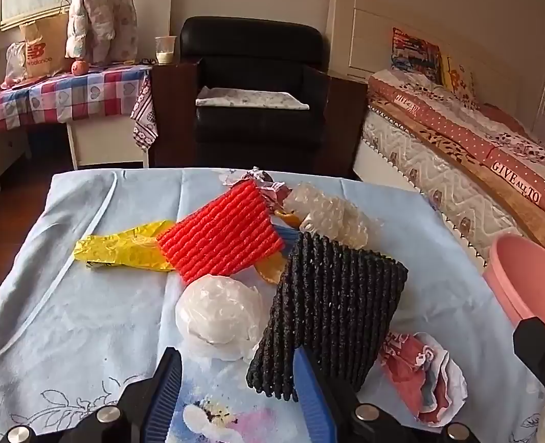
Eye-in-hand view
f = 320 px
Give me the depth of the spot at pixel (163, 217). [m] 0.33
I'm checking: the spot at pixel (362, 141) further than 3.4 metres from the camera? No
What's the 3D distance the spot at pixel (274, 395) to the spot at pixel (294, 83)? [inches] 67
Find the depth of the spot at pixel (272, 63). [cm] 160
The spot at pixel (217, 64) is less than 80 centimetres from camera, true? No
